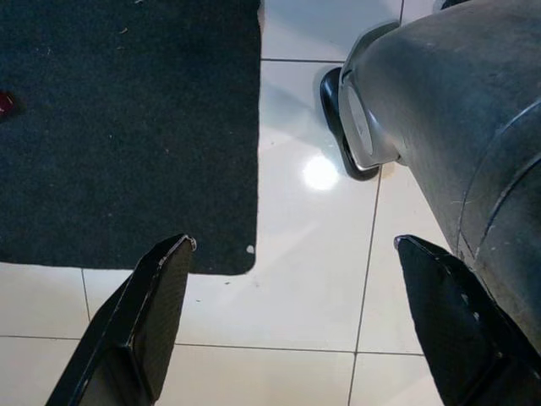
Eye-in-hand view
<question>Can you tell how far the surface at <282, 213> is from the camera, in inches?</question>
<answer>24.4 in</answer>
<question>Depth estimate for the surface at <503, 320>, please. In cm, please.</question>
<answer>7.0 cm</answer>
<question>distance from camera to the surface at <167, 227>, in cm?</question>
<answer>62.7 cm</answer>
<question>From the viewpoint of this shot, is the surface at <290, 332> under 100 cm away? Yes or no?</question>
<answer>yes</answer>
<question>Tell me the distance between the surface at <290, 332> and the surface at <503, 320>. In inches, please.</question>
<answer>26.3 in</answer>
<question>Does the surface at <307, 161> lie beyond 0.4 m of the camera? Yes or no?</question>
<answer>yes</answer>
